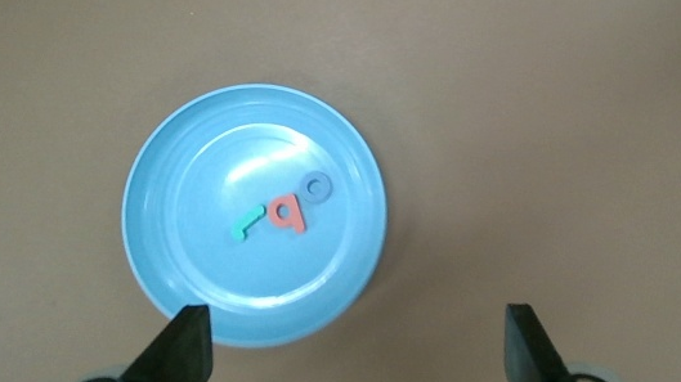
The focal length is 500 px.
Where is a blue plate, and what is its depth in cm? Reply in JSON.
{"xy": [254, 211], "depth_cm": 39.4}
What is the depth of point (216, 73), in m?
0.40
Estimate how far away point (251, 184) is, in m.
0.40
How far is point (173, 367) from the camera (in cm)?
12.3
